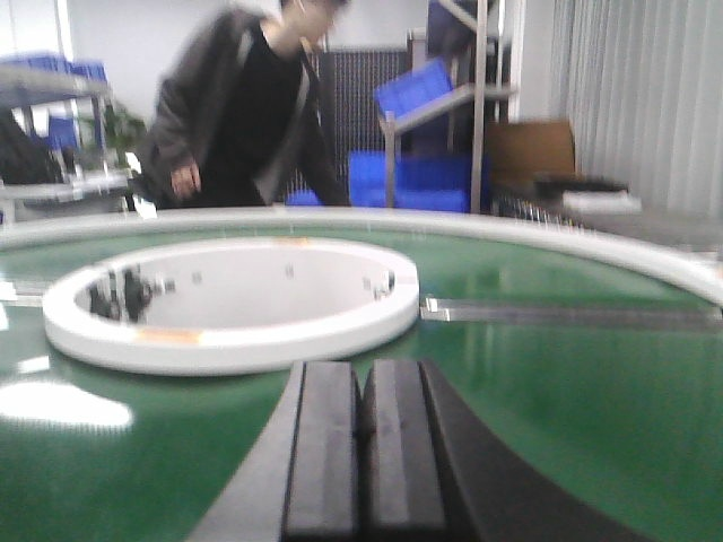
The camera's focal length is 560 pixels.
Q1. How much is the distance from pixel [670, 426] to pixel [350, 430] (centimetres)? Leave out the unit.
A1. 53.9

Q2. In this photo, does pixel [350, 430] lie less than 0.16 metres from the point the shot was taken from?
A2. yes

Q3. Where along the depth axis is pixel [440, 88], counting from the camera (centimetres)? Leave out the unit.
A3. 263.6

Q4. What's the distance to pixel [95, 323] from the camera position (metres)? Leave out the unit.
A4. 0.699

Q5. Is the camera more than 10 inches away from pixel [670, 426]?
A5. yes

